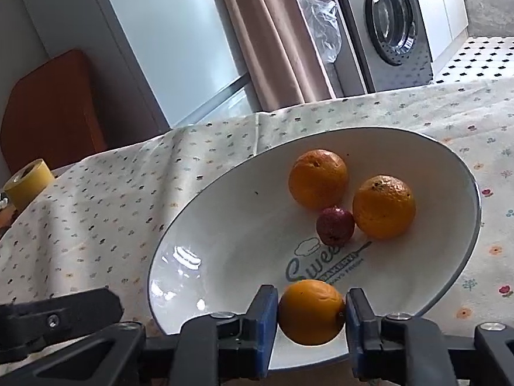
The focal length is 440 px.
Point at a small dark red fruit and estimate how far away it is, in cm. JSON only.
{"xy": [335, 225], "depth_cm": 27.1}
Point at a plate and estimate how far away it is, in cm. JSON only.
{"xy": [209, 257], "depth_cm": 29.3}
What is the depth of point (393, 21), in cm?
180.9
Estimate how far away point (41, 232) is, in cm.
44.8
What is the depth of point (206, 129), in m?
0.523
